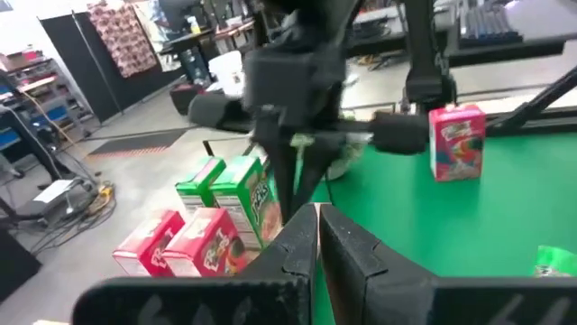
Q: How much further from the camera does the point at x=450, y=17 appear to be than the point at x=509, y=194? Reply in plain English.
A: 21.1 inches.
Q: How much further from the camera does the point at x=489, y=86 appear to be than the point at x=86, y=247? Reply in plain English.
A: 19.8 inches.
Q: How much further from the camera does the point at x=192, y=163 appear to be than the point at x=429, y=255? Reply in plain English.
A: 93.8 inches.
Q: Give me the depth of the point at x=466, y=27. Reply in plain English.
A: It's about 36.8 inches away.
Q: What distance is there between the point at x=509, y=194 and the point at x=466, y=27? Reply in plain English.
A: About 28.7 inches, straight-line.
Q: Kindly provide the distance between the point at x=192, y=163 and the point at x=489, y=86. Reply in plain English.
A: Estimated: 110.5 inches.
